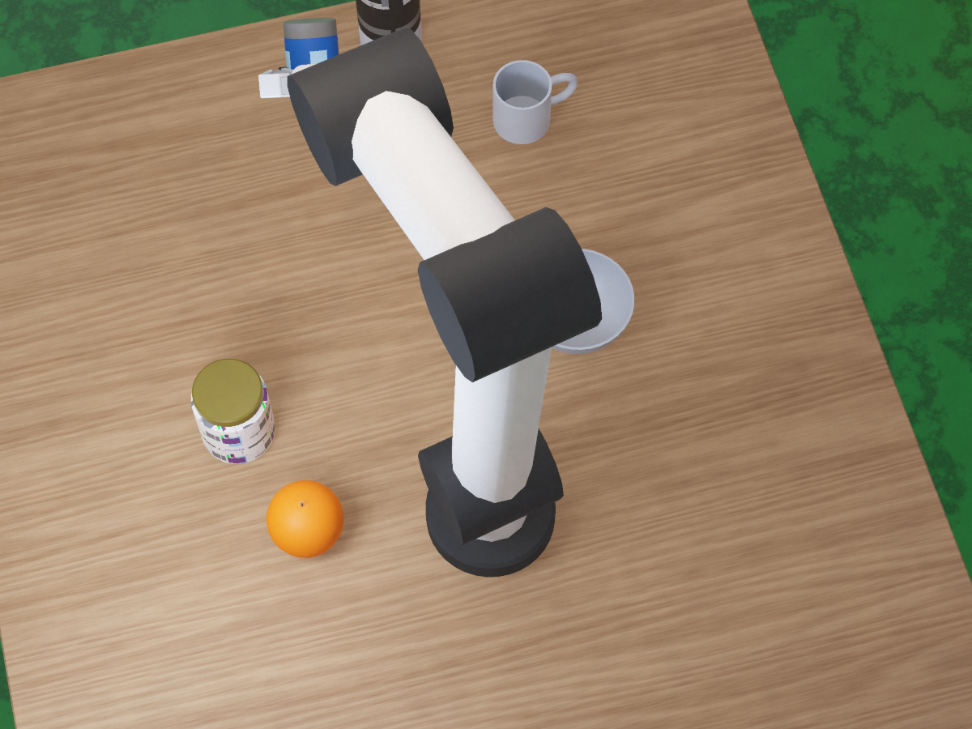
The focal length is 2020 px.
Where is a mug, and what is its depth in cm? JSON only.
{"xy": [526, 100], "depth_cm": 243.2}
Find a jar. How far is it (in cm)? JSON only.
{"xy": [232, 411], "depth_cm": 213.9}
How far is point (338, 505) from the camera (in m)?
2.153
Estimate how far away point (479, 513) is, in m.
2.047
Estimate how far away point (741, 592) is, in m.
2.168
